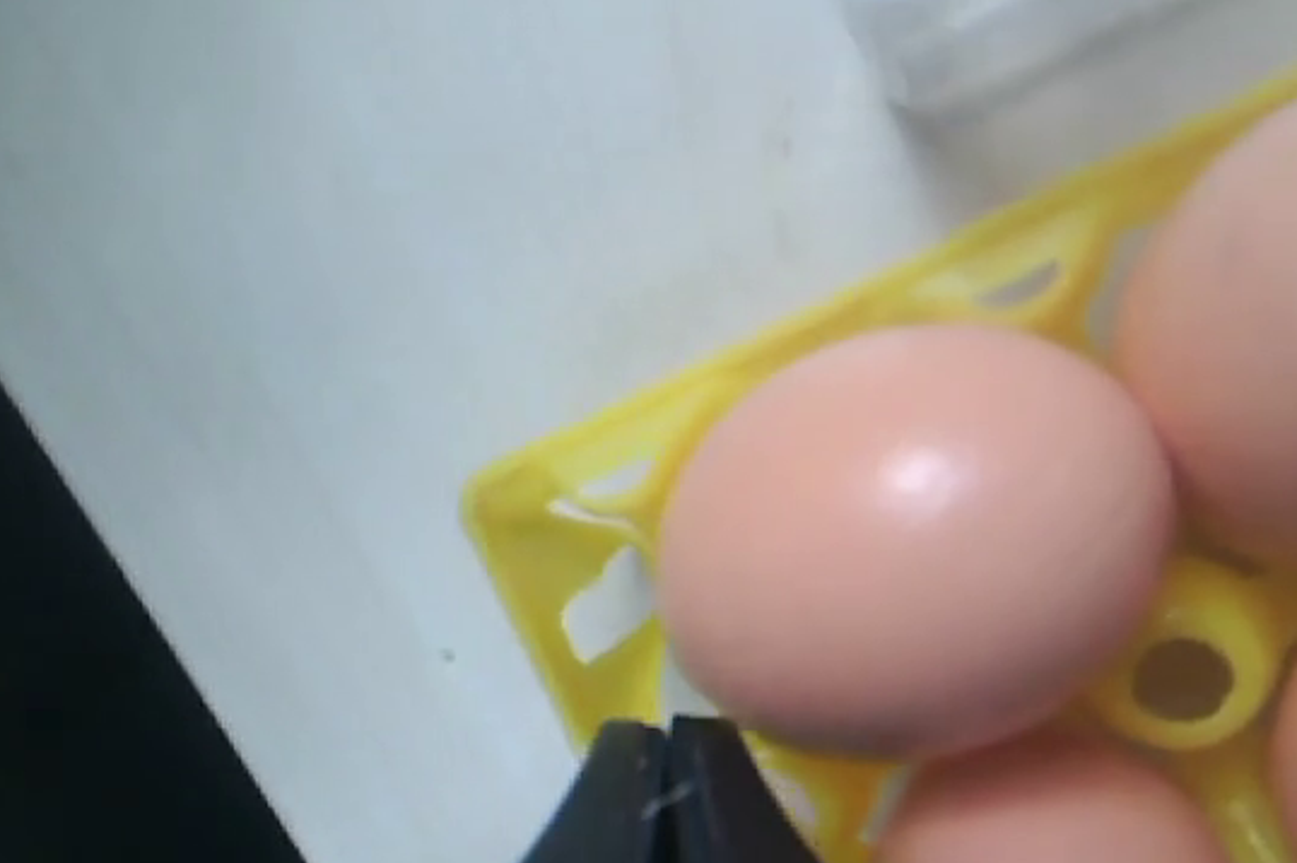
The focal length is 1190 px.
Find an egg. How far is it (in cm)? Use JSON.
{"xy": [912, 538], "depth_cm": 10.4}
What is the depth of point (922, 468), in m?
0.106
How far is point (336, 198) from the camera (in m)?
0.185
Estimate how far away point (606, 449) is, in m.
0.147
